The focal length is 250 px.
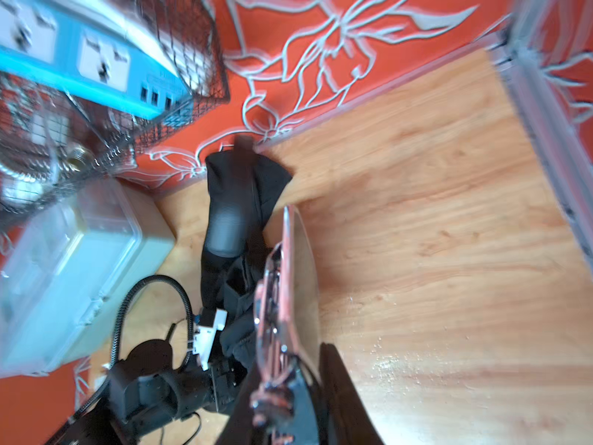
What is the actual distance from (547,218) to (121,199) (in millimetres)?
799

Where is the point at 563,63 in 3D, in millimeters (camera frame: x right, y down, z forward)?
(383, -212, 349)

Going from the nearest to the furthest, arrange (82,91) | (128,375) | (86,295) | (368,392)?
(82,91) → (128,375) → (368,392) → (86,295)

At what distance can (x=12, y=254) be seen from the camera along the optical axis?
0.579 meters

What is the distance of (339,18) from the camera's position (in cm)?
37.4

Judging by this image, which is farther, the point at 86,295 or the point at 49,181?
the point at 86,295

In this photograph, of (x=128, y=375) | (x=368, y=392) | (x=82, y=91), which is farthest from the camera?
(x=368, y=392)

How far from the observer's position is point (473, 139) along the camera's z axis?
39.0 cm

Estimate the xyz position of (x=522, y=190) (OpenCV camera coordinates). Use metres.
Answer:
(0.324, -0.043, 0.353)

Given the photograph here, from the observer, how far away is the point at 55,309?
1.726ft

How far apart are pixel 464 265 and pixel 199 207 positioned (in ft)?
1.921

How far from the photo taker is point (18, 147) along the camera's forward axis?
9.99 inches

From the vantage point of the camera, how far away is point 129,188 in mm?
652

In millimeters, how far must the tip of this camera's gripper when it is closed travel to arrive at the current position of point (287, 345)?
30

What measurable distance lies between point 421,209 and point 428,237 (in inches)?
1.76

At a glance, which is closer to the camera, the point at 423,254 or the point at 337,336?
the point at 423,254

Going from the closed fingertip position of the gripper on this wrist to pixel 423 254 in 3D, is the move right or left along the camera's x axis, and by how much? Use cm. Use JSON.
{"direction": "right", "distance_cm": 20.3}

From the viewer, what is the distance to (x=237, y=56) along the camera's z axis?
404 millimetres

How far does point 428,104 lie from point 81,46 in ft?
1.550

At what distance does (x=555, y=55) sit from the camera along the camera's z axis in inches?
14.09

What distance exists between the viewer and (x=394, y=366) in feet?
1.288

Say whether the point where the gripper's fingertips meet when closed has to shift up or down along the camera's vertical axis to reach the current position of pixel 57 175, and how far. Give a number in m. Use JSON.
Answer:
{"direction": "up", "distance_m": 0.099}

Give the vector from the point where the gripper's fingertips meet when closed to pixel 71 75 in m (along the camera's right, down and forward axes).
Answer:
(-0.195, -0.167, 0.118)

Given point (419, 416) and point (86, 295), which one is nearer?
point (419, 416)

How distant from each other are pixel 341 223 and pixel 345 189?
63 mm

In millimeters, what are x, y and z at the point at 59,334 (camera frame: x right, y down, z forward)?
(-532, 234, 567)

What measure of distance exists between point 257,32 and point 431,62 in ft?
1.012
